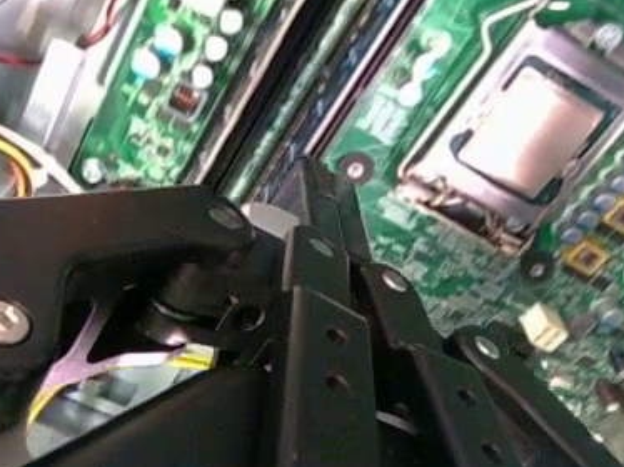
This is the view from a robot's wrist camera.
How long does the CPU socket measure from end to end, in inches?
2.6
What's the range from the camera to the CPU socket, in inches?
8.0
